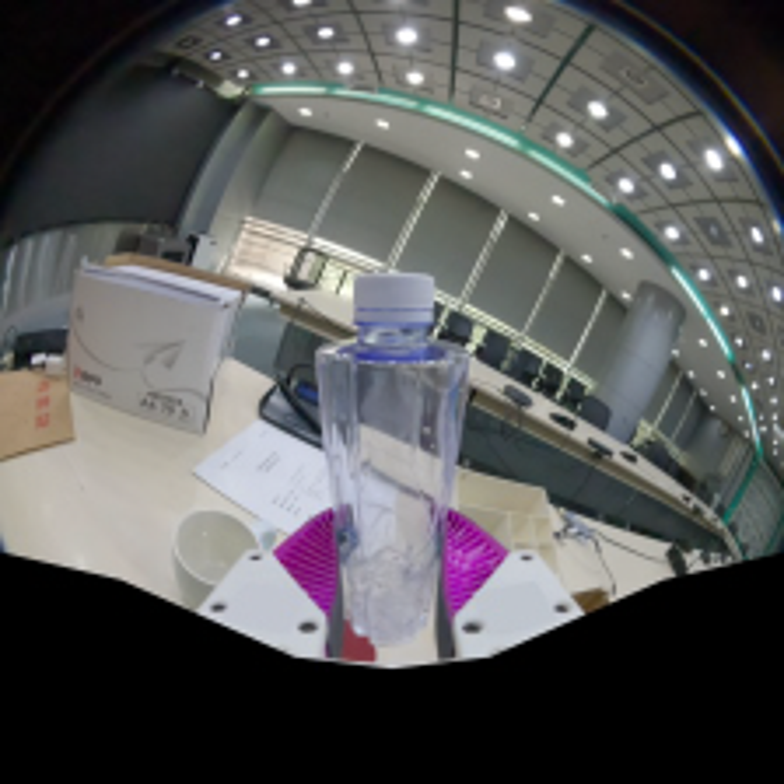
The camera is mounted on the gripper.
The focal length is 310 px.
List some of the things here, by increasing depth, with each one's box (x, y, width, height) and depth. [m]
white mug: [172, 511, 87, 98], 0.229 m
white paper sheet: [192, 420, 140, 112], 0.436 m
beige tray: [455, 469, 105, 105], 0.464 m
black office chair: [578, 396, 34, 34], 2.968 m
black office chair: [284, 248, 42, 42], 4.496 m
black office chair: [476, 329, 35, 42], 4.797 m
black office chair: [508, 350, 34, 38], 4.931 m
black office chair: [438, 312, 34, 34], 4.945 m
black office chair: [536, 364, 28, 35], 5.235 m
black office chair: [560, 378, 24, 35], 5.399 m

